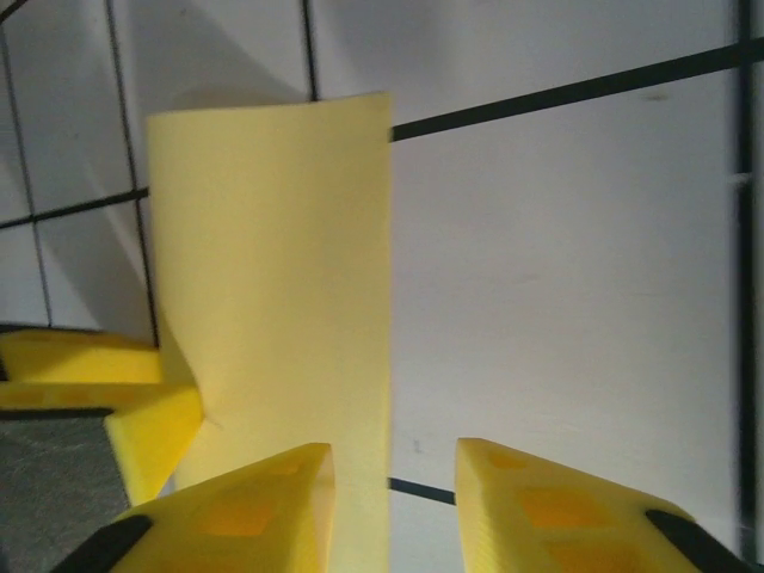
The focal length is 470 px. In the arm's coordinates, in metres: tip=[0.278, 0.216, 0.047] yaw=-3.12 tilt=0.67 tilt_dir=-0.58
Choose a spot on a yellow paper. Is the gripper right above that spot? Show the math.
Yellow paper: at (271, 196)
Where the gripper would land: (468, 409)
Error right in the picture ≈ -0.066 m
Error up in the picture ≈ 0.059 m
Picture right, in the arm's axes = (cos(yaw), sin(yaw)) = (cos(-3.12), sin(-3.12)) = (-1.000, -0.022)
Picture up, in the arm's axes = (-sin(yaw), cos(yaw)) = (0.022, -1.000)
Move = error right × picture right + error up × picture up = -0.066 × (-1.000, -0.022) + 0.059 × (0.022, -1.000) = (0.067, -0.058) m
New position = tip + move = (0.278, 0.216) + (0.067, -0.058) = (0.345, 0.158) m
Distance to move = √(0.067² + (-0.058)²) = 0.089 m
Lined up (within 0.02 m)? 0.089 ≥ 0.02, so no
